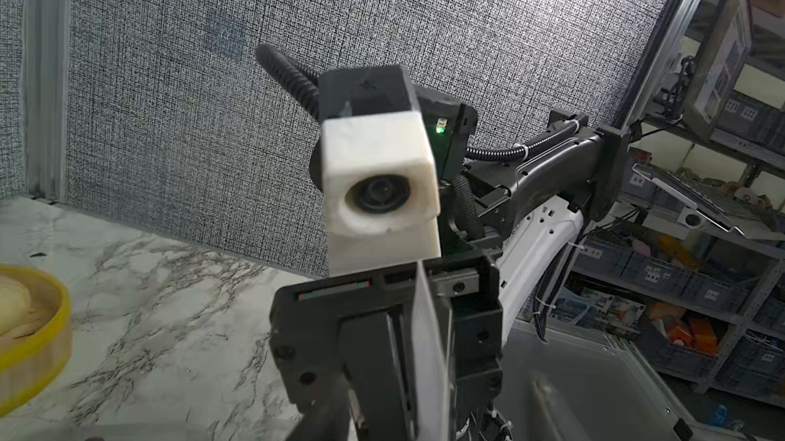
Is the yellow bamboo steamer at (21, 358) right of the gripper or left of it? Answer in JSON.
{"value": "left"}
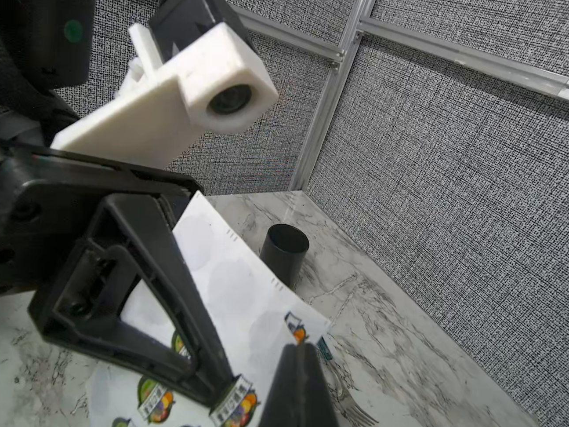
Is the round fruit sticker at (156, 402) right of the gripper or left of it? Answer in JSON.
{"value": "left"}
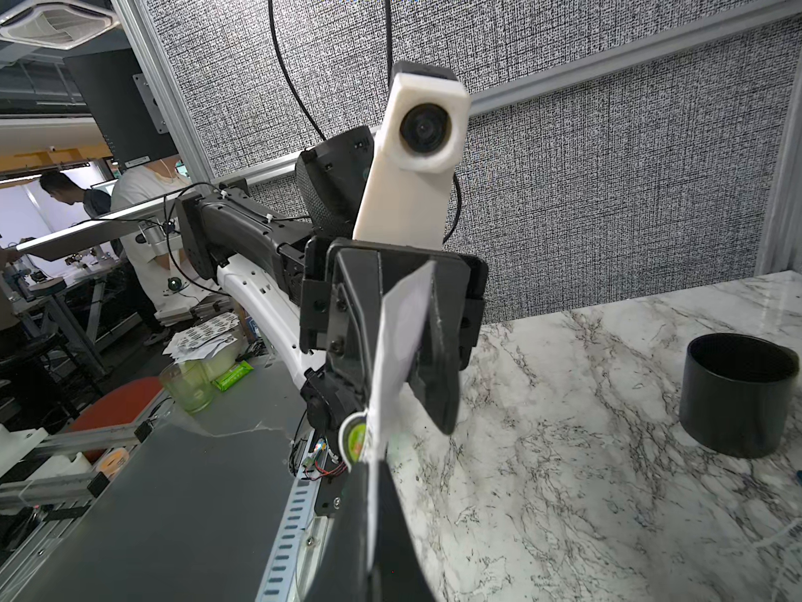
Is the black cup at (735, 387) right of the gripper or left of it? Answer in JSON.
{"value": "right"}
